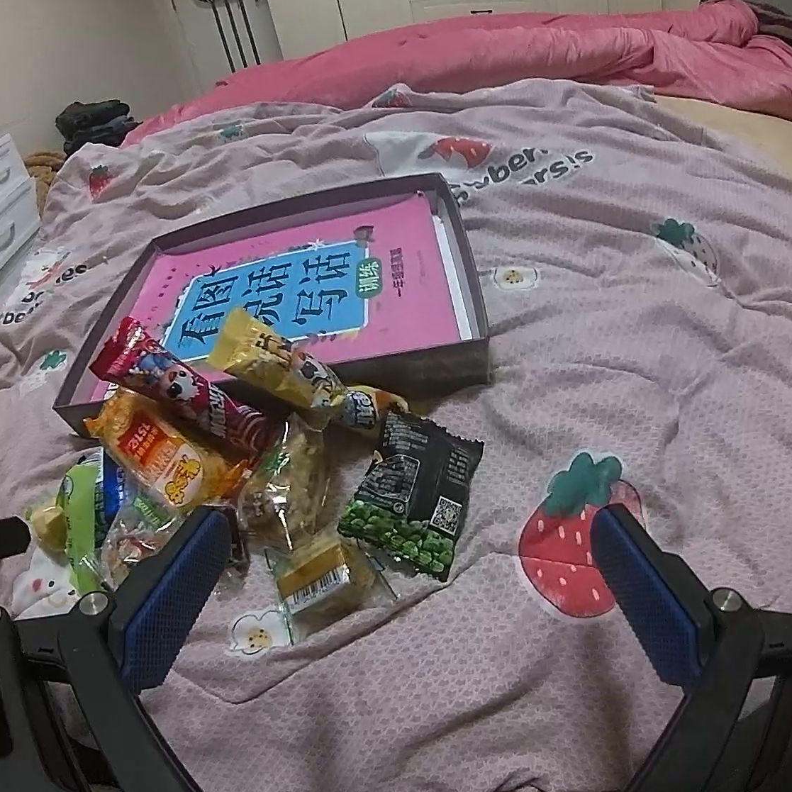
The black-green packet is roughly 46 millimetres across.
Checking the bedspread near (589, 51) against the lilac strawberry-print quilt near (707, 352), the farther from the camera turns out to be the bedspread.
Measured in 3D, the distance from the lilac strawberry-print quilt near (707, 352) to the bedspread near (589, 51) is 791 millimetres.
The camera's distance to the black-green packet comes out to 174 millimetres.
